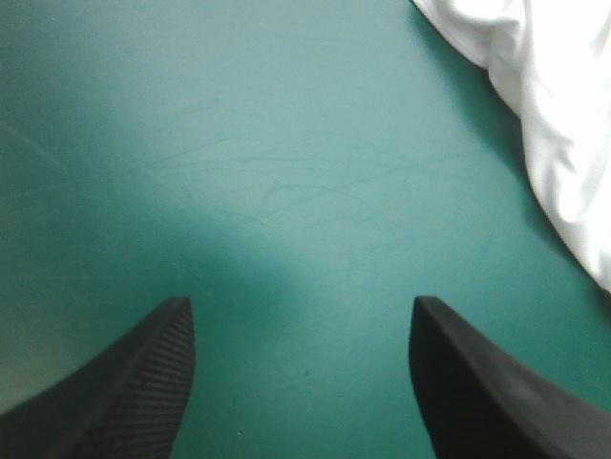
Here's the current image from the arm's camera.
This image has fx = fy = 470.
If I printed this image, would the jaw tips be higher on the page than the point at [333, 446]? Yes
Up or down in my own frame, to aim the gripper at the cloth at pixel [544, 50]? Up
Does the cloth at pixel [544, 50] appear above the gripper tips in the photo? Yes
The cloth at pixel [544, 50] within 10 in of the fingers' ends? Yes
